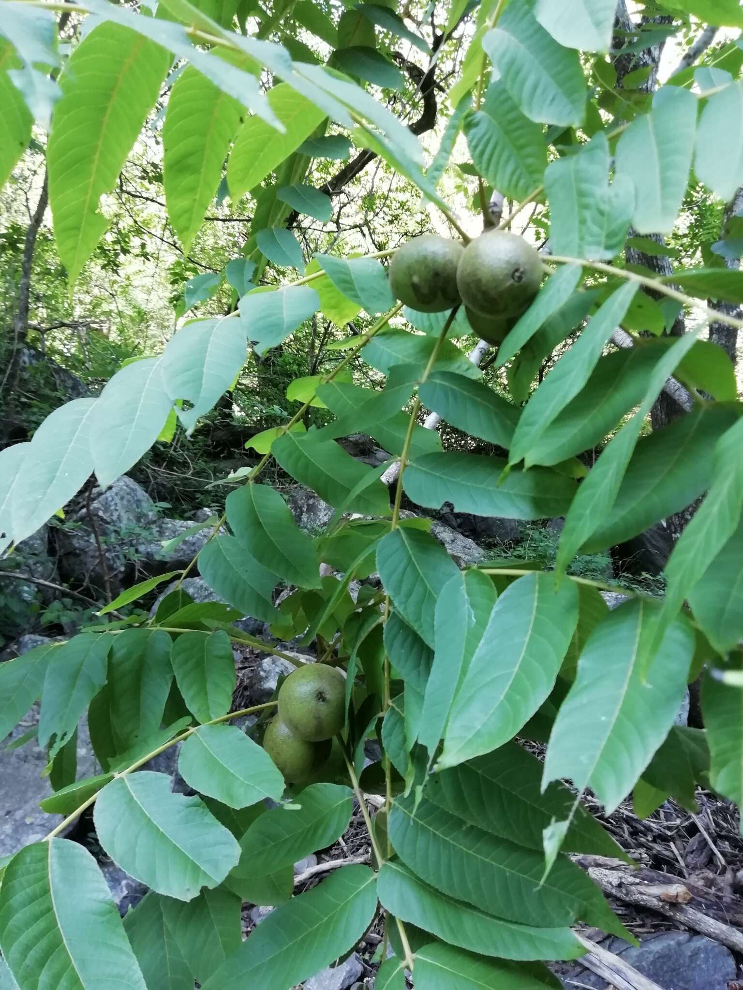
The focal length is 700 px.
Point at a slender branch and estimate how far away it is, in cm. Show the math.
Pixel: (151, 756)
Opposite edges: (44, 837), (274, 701)
Span in the image = √((274 − 44)² + (837 − 701)²) = 267 px
Real span ≈ 14.2 cm
Depth = focal length × real span / span in the image = 700 × 14.2 / 267 = 37.2 cm
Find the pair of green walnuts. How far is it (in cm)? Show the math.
Pixel: (468, 278)
Opposite edges: (389, 270), (538, 286)
Span in the image = √((538 − 389)² + (286 − 270)²) = 150 px
Real span ≈ 7.5 cm
Depth = focal length × real span / span in the image = 700 × 7.5 / 150 = 35.0 cm
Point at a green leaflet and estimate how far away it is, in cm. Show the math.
Pixel: (96, 132)
Opposite edges: (70, 282), (126, 29)
Span in the image = √((126 − 70)² + (282 − 29)²) = 259 px
Real span ≈ 12.6 cm
Depth = focal length × real span / span in the image = 700 × 12.6 / 259 = 34.1 cm
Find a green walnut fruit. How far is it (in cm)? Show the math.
Pixel: (498, 274)
Opposite edges: (479, 312), (518, 237)
Span in the image = √((518 − 479)² + (312 − 237)²) = 85 px
Real span ≈ 4.1 cm
Depth = focal length × real span / span in the image = 700 × 4.1 / 85 = 33.8 cm
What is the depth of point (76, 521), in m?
1.623
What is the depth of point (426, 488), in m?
0.372
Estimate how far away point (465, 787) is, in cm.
33.5
